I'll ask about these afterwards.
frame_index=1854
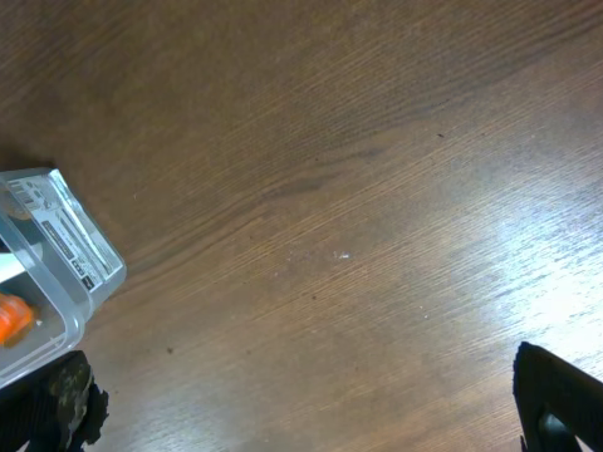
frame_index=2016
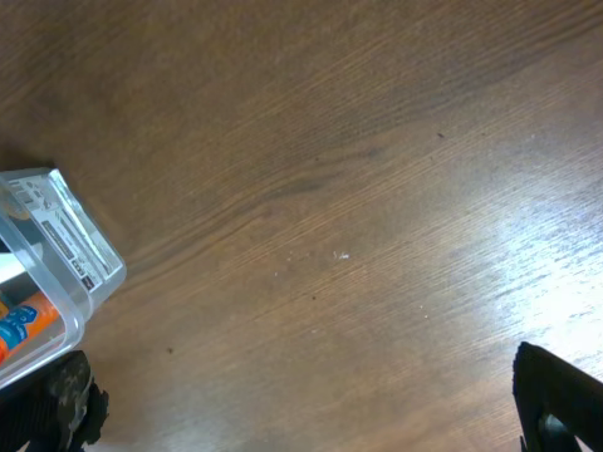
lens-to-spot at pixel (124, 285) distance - 35 cm.
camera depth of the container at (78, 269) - 27 cm.
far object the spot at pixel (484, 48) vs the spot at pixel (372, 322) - The spot at pixel (372, 322).
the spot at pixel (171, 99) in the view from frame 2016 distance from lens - 30 cm.
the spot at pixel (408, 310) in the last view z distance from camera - 34 cm.
